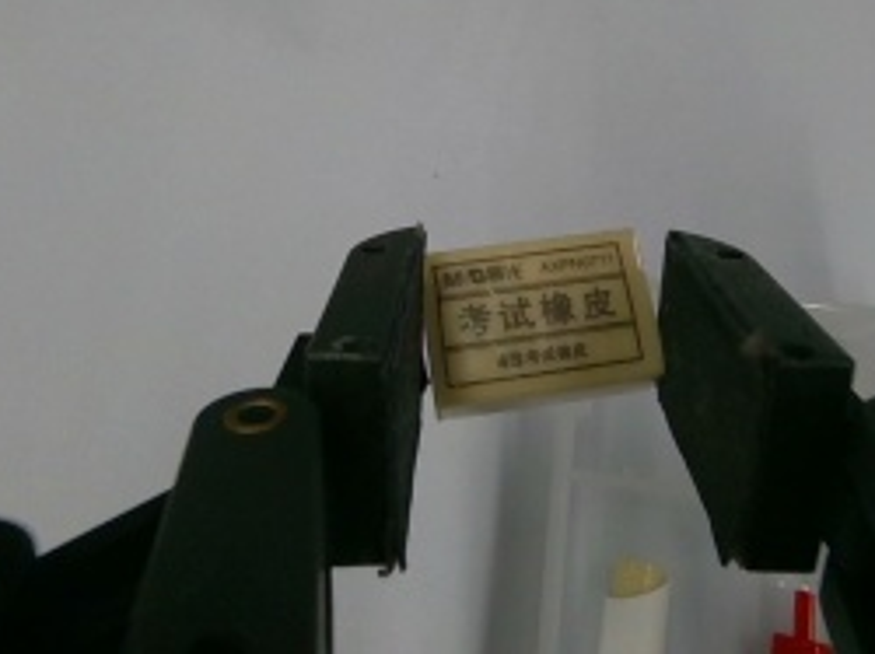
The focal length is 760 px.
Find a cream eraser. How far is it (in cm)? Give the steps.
Pixel: (540, 323)
Endpoints: (531, 244), (551, 396)
Size in pixels = √((551 − 531)² + (396 − 244)²) = 153 px
Real size ≈ 1.8 cm
Distance = focal length × real size ÷ size in pixels = 760 × 1.8 ÷ 153 = 8.9 cm
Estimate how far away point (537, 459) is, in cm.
16.8
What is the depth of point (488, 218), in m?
0.188
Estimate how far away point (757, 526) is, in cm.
7.0
